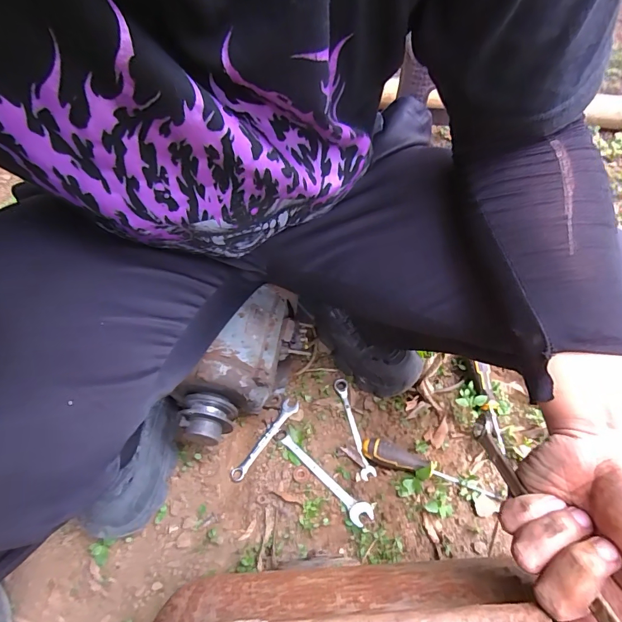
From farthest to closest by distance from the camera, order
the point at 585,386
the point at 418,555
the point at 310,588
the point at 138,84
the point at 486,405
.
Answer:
the point at 486,405 → the point at 418,555 → the point at 310,588 → the point at 585,386 → the point at 138,84

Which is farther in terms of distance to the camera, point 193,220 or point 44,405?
point 193,220

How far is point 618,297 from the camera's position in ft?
0.846

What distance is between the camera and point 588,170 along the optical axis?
0.275 metres

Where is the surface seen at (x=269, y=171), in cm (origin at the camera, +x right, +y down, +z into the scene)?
(-2.7, -9.1, 25.6)

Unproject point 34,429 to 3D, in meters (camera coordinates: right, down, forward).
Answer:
(-0.149, 0.064, 0.212)

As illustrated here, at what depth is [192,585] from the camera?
0.296 m

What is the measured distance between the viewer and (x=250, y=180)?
0.261 metres

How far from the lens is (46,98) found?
0.643 ft

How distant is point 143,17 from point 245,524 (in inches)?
21.23

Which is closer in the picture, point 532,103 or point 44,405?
point 44,405

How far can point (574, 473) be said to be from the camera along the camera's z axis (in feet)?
0.770

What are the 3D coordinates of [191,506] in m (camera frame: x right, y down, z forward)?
(-0.163, 0.267, 0.539)

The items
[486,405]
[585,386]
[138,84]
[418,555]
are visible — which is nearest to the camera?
[138,84]

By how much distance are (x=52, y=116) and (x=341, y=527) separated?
20.71 inches

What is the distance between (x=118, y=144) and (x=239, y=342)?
32.6 cm

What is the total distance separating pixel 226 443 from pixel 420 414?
0.295 m

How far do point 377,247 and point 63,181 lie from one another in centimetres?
25.8

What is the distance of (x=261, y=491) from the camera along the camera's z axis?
545mm

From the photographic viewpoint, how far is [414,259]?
1.217ft

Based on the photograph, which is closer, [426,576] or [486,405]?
[426,576]

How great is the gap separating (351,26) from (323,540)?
1.778ft

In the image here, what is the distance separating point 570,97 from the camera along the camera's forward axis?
259mm
